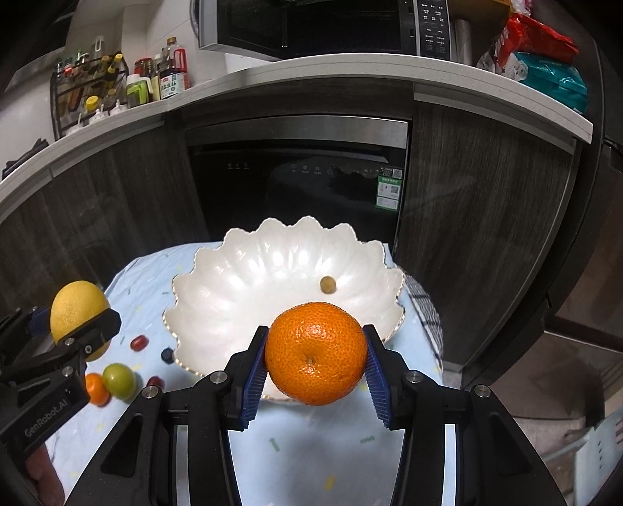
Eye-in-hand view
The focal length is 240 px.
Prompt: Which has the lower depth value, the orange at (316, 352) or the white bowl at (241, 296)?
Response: the orange

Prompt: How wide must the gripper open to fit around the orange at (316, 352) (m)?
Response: approx. 0.043 m

